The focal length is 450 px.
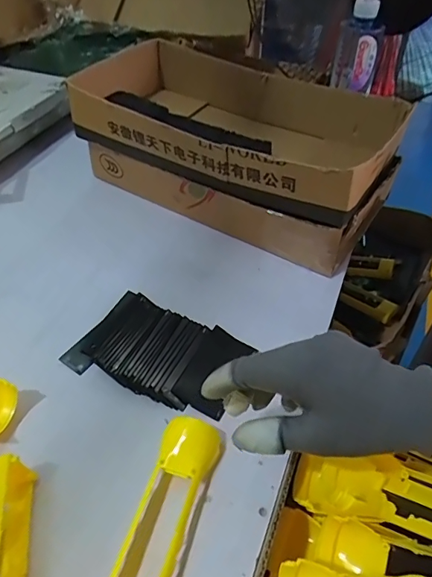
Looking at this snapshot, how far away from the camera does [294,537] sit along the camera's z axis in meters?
0.37

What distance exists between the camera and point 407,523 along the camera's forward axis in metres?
0.30

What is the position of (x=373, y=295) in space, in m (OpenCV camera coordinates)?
(0.275, 0.012, 0.790)

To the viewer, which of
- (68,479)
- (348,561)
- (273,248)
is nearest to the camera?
(348,561)

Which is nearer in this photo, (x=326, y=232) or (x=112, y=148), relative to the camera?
(x=326, y=232)

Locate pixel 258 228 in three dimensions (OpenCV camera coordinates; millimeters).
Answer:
(54, -75, 570)

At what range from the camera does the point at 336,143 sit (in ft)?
2.24

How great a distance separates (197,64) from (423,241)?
56.5 cm

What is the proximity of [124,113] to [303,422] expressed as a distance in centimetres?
43.8

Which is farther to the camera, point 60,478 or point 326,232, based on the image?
point 326,232

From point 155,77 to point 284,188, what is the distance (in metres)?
0.39

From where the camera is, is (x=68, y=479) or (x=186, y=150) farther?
(x=186, y=150)

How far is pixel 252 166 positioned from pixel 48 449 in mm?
352

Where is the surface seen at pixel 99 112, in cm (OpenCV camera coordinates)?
(-15.0, -22.6, 58.4)

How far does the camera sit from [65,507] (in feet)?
1.21

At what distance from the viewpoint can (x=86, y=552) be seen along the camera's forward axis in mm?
345

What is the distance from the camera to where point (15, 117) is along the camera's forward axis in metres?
0.70

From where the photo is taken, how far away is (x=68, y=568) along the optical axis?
1.099 ft

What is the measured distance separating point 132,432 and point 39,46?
2.855 feet

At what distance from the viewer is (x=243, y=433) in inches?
12.06

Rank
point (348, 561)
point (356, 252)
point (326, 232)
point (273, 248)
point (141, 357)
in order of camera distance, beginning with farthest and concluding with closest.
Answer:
1. point (356, 252)
2. point (273, 248)
3. point (326, 232)
4. point (141, 357)
5. point (348, 561)

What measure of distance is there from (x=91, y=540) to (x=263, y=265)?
35.9 cm

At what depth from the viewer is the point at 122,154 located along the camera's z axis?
2.056 feet
